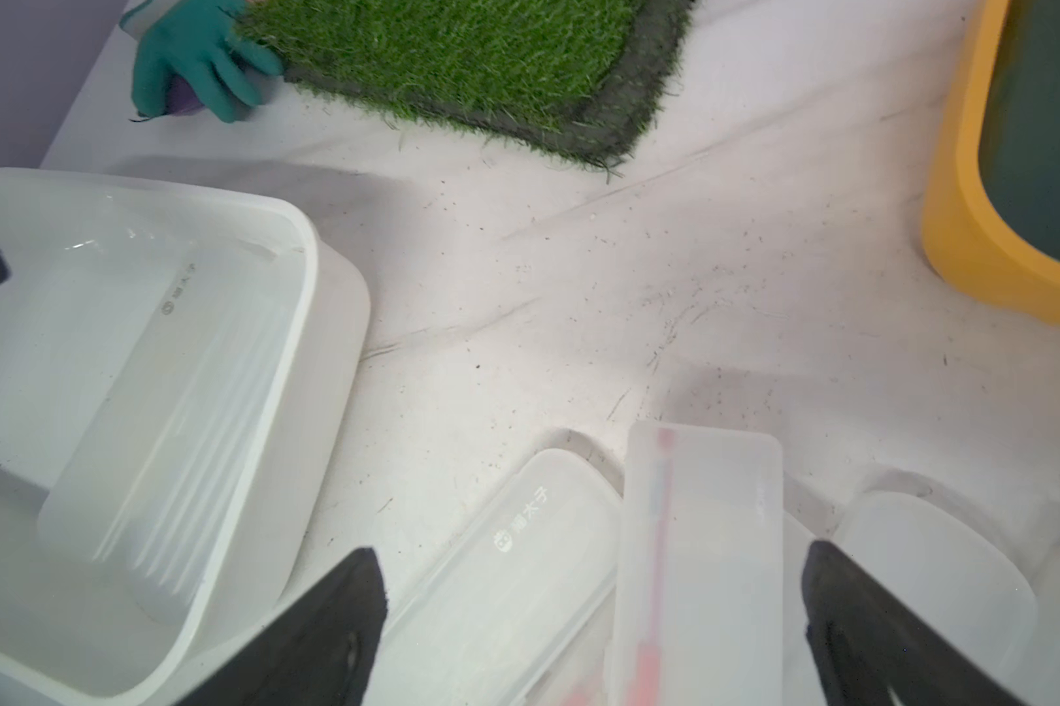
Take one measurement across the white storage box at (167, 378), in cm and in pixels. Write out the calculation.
Actual size ≈ 26.7 cm
Endpoints: (167, 183), (167, 677)
Apparent size = 677 − 183 = 494 px
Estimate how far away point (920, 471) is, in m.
0.22
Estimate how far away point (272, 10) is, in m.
0.37
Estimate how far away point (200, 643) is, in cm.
20.4
